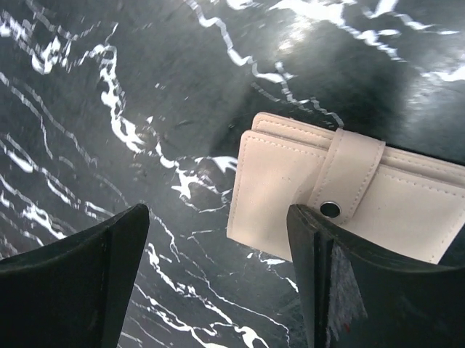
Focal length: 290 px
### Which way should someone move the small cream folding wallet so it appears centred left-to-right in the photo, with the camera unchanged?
left

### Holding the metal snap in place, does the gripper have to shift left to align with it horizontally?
no

